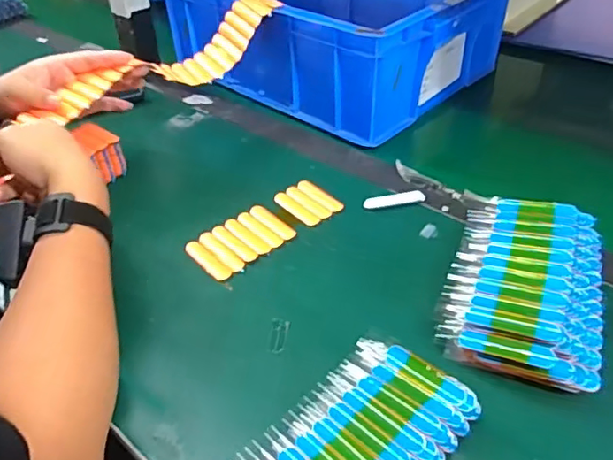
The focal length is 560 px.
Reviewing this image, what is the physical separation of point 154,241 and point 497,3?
0.535m

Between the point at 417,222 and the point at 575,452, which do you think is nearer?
the point at 575,452

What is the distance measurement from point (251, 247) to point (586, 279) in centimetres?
27.9

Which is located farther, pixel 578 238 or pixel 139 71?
pixel 139 71

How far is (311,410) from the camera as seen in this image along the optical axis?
39.6cm

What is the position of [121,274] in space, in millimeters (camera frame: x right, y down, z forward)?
(-168, 40, 501)

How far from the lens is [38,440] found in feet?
1.082

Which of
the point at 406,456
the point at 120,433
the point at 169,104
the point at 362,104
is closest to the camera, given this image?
the point at 406,456

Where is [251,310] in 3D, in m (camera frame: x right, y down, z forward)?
(-0.047, 0.067, 0.480)

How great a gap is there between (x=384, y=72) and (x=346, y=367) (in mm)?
335

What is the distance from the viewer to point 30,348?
0.367 metres

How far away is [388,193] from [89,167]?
29.8 cm

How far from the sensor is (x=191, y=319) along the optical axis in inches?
18.67

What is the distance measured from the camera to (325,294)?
0.489m

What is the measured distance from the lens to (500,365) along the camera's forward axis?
41.7 centimetres

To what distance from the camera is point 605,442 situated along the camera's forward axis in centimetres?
39.2

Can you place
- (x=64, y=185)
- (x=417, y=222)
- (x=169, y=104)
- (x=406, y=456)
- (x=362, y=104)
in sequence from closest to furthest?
(x=406, y=456), (x=64, y=185), (x=417, y=222), (x=362, y=104), (x=169, y=104)

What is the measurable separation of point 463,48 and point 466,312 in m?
0.424

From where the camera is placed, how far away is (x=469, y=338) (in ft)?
1.372

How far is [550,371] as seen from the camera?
40.2 cm

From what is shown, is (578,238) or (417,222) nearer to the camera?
(578,238)

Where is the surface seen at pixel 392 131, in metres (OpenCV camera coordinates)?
(0.103, -0.121, 0.686)

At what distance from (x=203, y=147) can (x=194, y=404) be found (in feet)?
1.140
